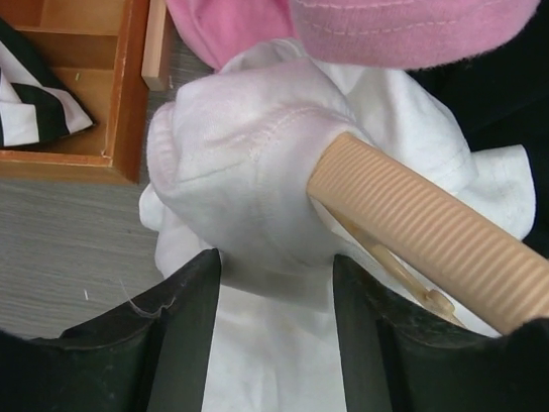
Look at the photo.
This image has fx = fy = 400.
Q1. what depth is the surface at 221,56 at
Options: 10.7 inches | 2.5 inches | 5.1 inches
A1. 10.7 inches

Q2. What's the distance to the surface at 14,160 from the camera position?
Options: 9.4 inches | 27.1 inches | 13.4 inches | 19.1 inches
A2. 9.4 inches

Q3. How much distance lies between the surface at 35,81 and the surface at 221,56, point to point?
Options: 18.3 inches | 4.8 inches | 9.4 inches
A3. 4.8 inches

Q4. Does the surface at 172,340 appear deeper in the image than the surface at 35,81?
Options: No | Yes
A4. No

Q5. Which sits further from the lens, the surface at 538,77 or the surface at 235,43?
Options: the surface at 235,43 | the surface at 538,77
A5. the surface at 235,43

Q6. Depth to the surface at 160,355, please.
Options: 3.0 inches | 1.9 inches
A6. 3.0 inches

